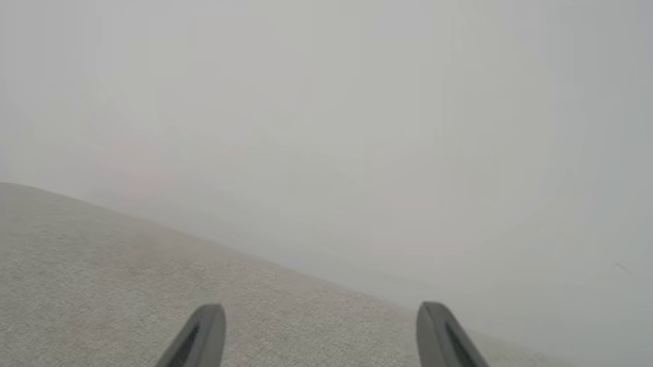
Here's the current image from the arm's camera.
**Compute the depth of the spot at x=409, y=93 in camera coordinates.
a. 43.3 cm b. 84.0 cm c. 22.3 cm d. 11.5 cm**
a.

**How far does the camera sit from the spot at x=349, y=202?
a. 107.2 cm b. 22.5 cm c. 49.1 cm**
c.

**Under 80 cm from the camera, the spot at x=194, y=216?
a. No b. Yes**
b.

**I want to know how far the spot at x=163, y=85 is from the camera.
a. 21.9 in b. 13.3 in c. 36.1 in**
a.

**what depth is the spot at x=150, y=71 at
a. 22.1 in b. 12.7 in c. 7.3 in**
a.

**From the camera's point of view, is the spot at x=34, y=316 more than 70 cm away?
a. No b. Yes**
a.

